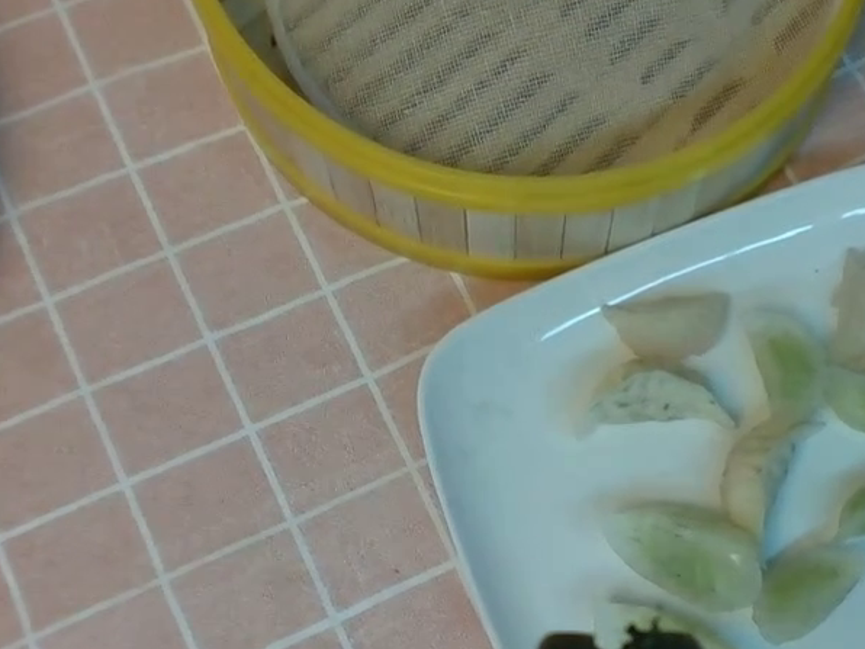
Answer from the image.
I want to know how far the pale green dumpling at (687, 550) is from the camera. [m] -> 0.467 metres.
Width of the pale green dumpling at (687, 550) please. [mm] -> 33 millimetres.
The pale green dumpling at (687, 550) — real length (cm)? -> 5.7 centimetres.
